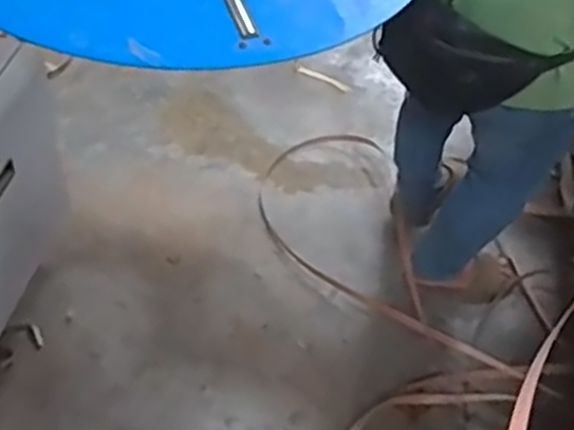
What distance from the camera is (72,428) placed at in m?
1.602

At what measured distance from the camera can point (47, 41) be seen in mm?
864

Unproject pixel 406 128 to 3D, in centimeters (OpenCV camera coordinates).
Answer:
(26.7, -19.7, 177.0)

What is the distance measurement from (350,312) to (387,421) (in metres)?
0.264

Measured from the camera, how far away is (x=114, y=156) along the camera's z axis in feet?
6.743

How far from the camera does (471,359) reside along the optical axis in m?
1.731

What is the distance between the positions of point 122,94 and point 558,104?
1.361 metres

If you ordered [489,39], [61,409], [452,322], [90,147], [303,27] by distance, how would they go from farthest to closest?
[90,147] > [452,322] > [61,409] > [489,39] > [303,27]

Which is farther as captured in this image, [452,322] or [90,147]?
[90,147]

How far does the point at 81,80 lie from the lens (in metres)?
2.352

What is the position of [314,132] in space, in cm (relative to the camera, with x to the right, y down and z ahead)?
(8.1, -24.9, 234.7)

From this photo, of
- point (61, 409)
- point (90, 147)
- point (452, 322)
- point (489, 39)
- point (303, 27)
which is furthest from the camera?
point (90, 147)

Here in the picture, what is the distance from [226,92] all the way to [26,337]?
3.007 ft

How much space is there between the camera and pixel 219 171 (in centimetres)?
206.5

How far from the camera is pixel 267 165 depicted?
6.902 ft

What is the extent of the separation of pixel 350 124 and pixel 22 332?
1128mm

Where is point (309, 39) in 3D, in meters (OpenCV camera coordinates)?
(0.027, -0.212, 0.936)

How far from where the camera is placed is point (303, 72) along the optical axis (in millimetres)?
2330

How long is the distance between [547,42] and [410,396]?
0.854 meters

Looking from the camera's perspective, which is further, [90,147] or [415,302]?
[90,147]

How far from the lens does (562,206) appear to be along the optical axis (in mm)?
2053

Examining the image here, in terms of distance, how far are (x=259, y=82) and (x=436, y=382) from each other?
102.6 cm

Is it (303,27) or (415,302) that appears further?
(415,302)
